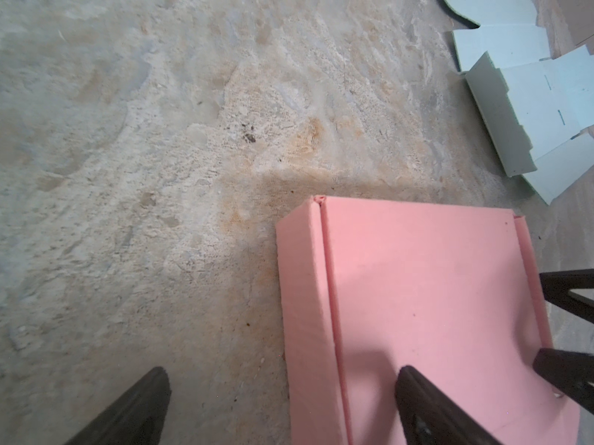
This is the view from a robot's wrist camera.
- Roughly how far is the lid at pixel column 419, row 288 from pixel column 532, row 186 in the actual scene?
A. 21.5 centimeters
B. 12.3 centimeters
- A. 21.5 centimeters
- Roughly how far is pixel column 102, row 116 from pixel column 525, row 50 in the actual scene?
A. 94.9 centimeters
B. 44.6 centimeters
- B. 44.6 centimeters
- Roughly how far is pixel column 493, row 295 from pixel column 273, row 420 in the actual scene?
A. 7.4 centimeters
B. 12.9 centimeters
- B. 12.9 centimeters
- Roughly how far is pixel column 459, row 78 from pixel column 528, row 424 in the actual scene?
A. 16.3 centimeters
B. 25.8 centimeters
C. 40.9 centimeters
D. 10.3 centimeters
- B. 25.8 centimeters
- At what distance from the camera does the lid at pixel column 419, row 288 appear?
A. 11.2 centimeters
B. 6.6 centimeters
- A. 11.2 centimeters
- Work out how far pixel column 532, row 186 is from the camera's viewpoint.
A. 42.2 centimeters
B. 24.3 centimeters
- B. 24.3 centimeters
